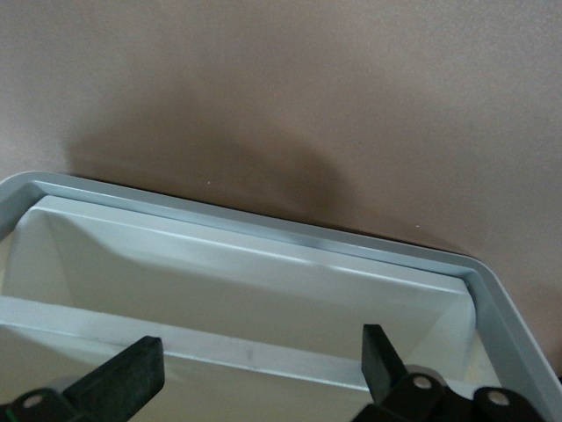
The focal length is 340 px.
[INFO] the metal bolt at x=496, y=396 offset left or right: right 2.8 in
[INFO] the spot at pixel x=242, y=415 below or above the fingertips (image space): below
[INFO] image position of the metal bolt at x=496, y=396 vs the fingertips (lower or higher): lower
